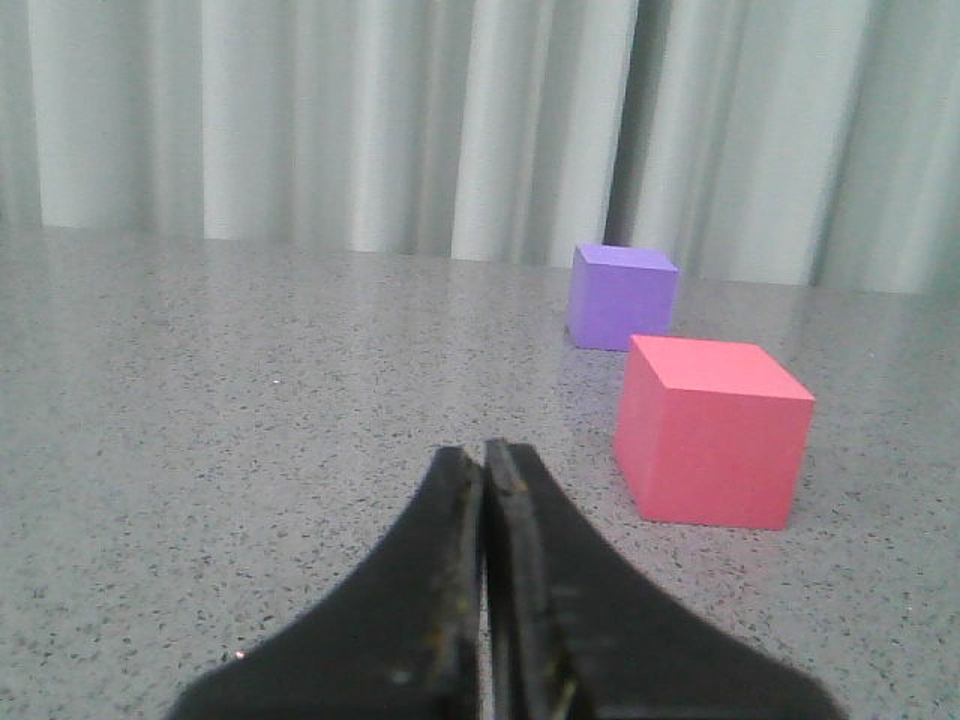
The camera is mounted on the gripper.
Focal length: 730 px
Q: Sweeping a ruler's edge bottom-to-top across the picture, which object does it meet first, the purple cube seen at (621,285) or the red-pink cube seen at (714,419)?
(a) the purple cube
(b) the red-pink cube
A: b
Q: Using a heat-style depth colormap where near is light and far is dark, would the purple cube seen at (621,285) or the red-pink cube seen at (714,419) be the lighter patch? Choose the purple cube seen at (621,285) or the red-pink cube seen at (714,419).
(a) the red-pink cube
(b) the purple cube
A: a
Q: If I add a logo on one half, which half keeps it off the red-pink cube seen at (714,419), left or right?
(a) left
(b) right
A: a
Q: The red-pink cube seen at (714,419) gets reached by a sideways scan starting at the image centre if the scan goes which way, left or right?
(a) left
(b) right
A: b
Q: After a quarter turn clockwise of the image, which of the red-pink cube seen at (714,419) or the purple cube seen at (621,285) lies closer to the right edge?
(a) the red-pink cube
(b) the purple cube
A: b
